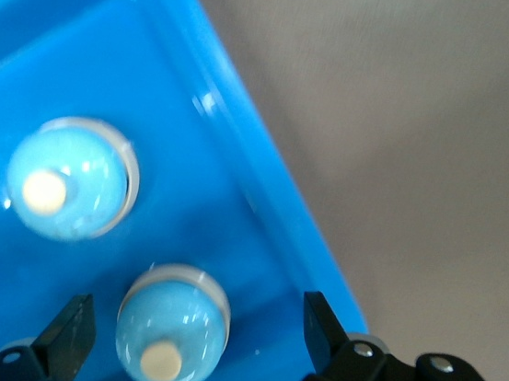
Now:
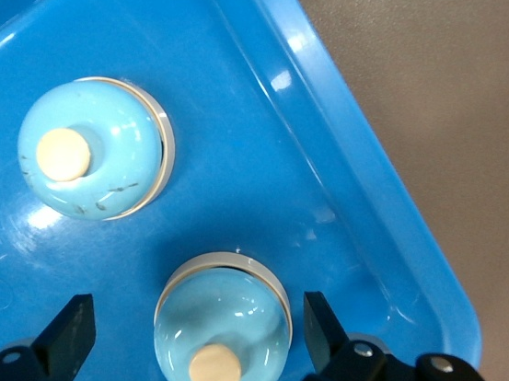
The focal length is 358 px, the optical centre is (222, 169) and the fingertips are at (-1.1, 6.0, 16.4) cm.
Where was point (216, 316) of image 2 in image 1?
[165, 319]
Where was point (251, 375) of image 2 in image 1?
[190, 365]
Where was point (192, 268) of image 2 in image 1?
[150, 277]
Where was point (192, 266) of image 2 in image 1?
[150, 276]
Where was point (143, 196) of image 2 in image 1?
[110, 221]
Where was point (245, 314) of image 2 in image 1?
[189, 317]
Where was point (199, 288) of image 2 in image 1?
[153, 296]
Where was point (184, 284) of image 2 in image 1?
[142, 292]
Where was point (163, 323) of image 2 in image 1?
[123, 323]
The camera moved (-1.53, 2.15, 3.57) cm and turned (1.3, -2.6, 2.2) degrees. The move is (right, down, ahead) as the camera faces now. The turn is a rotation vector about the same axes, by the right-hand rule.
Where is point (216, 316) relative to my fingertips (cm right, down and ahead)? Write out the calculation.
Match in image 1: (165, 319)
Lens distortion: small
Corrected for the turn = (165, 319) rotated by (-1.3, 2.6, -2.2) degrees = (187, 330)
Shift in x = 187 - 216 = -29 px
Pixels from centre = 187 - 222 = -35 px
Depth = (focal length * move right - pixels from centre * move ahead) / shift = (358 * (-1.53) - (-35) * 3.57) / (-29) = (-547.74 - (-124.95)) / (-29) = -422.79 / (-29) = 14.6 cm
Right of the camera = (x - centre x) * depth / focal length = (216 - 222) * 14.6 / 358 = -0.2 cm
Down from the camera = (y - centre y) * depth / focal length = (316 - 169) * 14.6 / 358 = 6.0 cm
From the fingertips = (right, down, depth) - fingertips = (-0.2, 6.0, 14.6) - (-1.1, 6.0, 16.4) = (0.9, 0.0, -1.8) cm
If I closed now, would that point be between the fingertips? yes
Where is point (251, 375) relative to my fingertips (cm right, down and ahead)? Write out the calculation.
Match in image 1: (190, 365)
Lens distortion: small
Corrected for the turn = (190, 365) rotated by (-1.3, 2.6, -2.2) degrees = (214, 376)
Shift in x = 214 - 251 = -37 px
Pixels from centre = 214 - 222 = -8 px
Depth = (focal length * move right - pixels from centre * move ahead) / shift = (358 * (-1.53) - (-8) * 3.57) / (-37) = (-547.74 - (-28.56)) / (-37) = -519.18 / (-37) = 14.0 cm
Right of the camera = (x - centre x) * depth / focal length = (251 - 222) * 14.0 / 358 = 1.1 cm
Down from the camera = (y - centre y) * depth / focal length = (375 - 169) * 14.0 / 358 = 8.1 cm
From the fingertips = (right, down, depth) - fingertips = (1.1, 8.1, 14.0) - (-1.1, 6.0, 16.4) = (2.2, 2.1, -2.4) cm
If I closed now, would that point be between the fingertips? no
